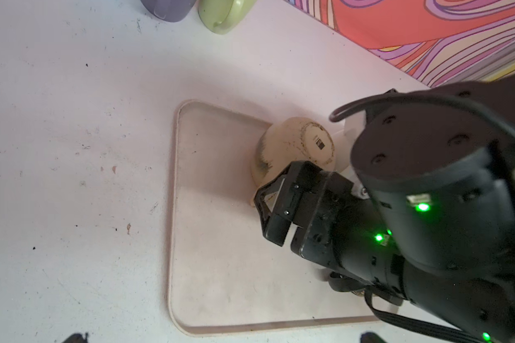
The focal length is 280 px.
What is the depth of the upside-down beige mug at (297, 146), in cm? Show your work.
Real size ≈ 9.9 cm
Endpoints: (253, 157), (332, 139)
Size in the image = √((332 - 253)² + (157 - 139)²) = 81 px
Distance = focal length · real size / size in the image = 280 · 9.9 / 81 = 34.2 cm
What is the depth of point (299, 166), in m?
0.220
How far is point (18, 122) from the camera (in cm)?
27.6
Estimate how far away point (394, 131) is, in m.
0.128
